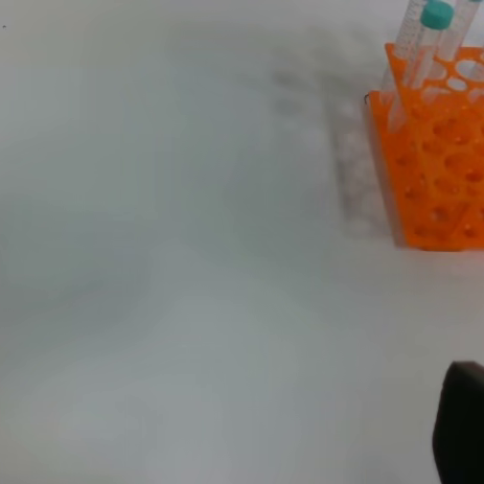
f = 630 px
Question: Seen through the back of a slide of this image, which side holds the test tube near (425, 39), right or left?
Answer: left

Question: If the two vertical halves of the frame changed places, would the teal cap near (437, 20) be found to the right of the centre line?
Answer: no

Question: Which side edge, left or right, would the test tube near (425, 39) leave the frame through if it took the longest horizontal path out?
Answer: left

